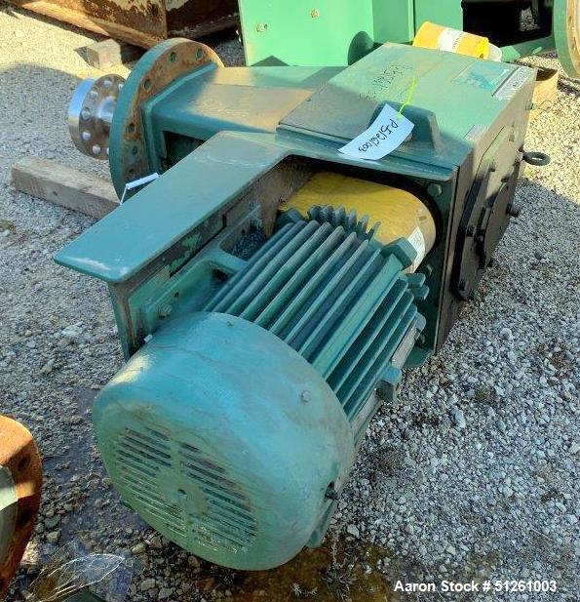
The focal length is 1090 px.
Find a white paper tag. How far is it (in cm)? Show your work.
Pixel: (380, 136)
Endpoints: (350, 156), (406, 118)
Apparent span = √((406 − 350)² + (156 − 118)²) = 68 px
True span ≈ 10.5 cm
Distance = focal length × true span ÷ apparent span = 1090 × 10.5 ÷ 68 = 168.3 cm
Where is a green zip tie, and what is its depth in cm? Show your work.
Pixel: (408, 96)
Endpoints: (398, 118), (417, 77)
Apparent span = √((417 − 398)² + (118 − 77)²) = 45 px
True span ≈ 7.4 cm
Distance = focal length × true span ÷ apparent span = 1090 × 7.4 ÷ 45 = 179.2 cm
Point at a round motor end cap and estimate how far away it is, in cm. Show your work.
Pixel: (224, 440)
Endpoints: (135, 354), (316, 528)
Apparent span = √((316 − 135)² + (528 − 354)²) = 251 px
True span ≈ 31.8 cm
Distance = focal length × true span ÷ apparent span = 1090 × 31.8 ÷ 251 = 138.1 cm
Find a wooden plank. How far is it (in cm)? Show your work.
Pixel: (64, 186)
Endpoints: (12, 168), (118, 205)
Apparent span = √((118 − 12)² + (205 − 168)²) = 112 px
True span ≈ 26.0 cm
Distance = focal length × true span ÷ apparent span = 1090 × 26.0 ÷ 112 = 253.0 cm
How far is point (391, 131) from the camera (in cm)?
168.1
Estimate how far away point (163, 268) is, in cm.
148.2
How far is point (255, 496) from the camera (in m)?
1.359
